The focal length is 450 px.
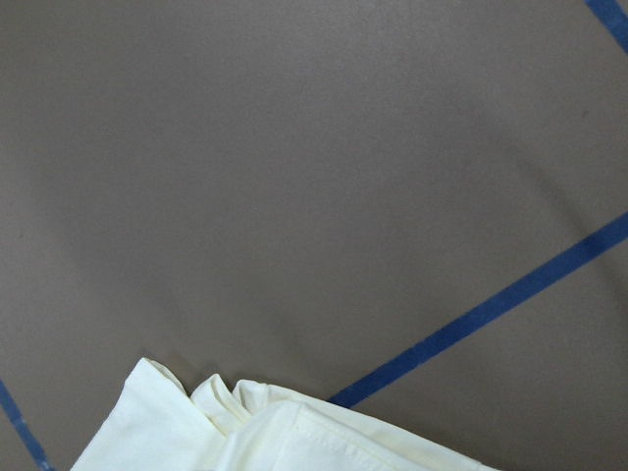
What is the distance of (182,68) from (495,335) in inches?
8.51

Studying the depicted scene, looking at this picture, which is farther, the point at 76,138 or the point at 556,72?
the point at 76,138

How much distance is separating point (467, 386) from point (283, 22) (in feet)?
0.682

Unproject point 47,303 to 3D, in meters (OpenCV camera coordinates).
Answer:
(-0.164, 0.043, 0.278)

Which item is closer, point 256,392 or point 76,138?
point 256,392

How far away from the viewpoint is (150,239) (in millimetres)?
259

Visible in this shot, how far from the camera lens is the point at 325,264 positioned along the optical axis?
0.237 metres

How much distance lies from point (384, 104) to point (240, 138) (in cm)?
7.8

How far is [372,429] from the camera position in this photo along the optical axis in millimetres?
230

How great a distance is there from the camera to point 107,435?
26.9 cm

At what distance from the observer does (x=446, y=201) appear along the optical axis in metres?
0.222

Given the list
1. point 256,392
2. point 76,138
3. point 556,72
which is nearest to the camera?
point 556,72

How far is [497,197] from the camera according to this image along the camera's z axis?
217 millimetres

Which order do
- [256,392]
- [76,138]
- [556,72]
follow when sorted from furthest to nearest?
[76,138]
[256,392]
[556,72]

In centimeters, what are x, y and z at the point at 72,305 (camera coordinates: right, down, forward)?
(-14.7, 4.3, 27.3)

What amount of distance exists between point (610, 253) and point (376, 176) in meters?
0.113

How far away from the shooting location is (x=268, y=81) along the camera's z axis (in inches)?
9.47

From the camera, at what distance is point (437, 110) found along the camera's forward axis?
0.222 m

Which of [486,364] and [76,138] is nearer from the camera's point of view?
[486,364]

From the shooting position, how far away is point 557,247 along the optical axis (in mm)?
212

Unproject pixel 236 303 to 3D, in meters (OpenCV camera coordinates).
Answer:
(-0.043, 0.038, 0.249)

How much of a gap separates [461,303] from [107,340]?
20.2 cm

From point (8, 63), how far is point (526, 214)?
311mm
